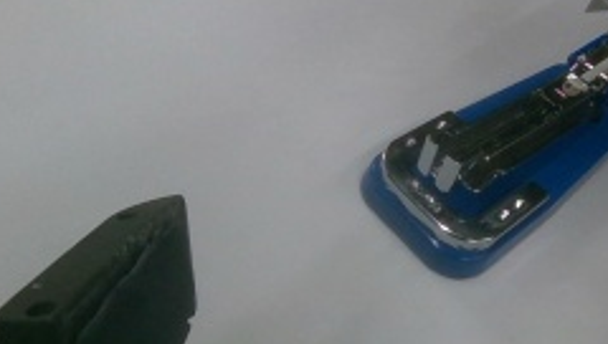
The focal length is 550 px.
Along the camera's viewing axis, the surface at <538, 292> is 0.187 metres out.
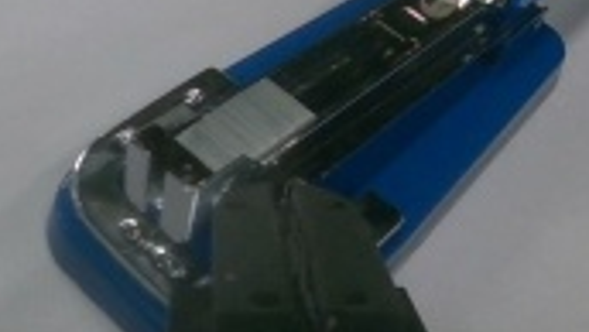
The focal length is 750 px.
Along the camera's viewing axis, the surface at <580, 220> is 0.178 metres out.
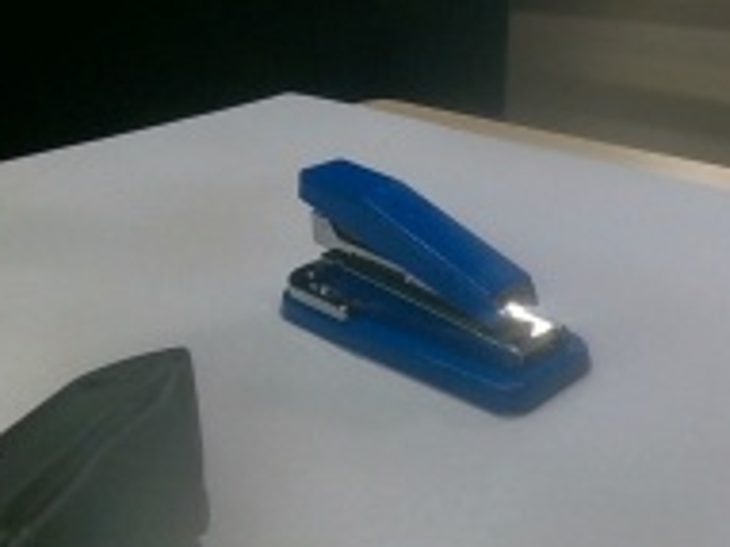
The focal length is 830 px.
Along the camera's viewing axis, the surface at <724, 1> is 1.464 metres out.
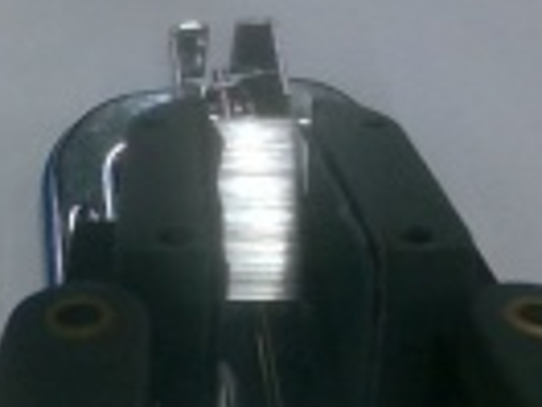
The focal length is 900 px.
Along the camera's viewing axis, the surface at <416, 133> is 0.163 metres out.
